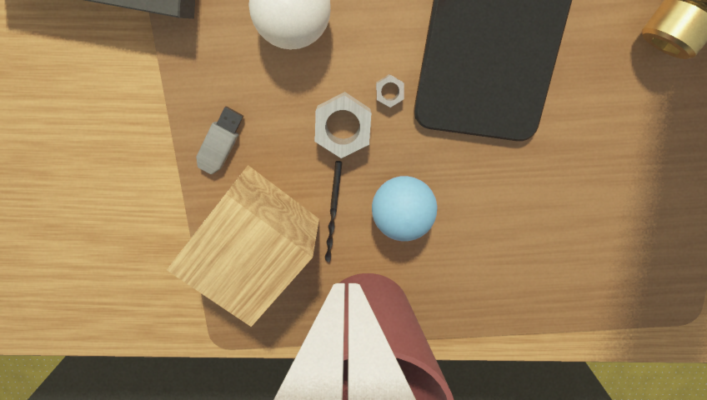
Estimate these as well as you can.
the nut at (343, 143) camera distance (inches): 11.4
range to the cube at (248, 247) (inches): 10.4
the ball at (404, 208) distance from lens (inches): 10.9
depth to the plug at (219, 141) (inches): 11.6
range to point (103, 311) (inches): 13.6
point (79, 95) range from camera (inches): 11.6
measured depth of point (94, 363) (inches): 29.4
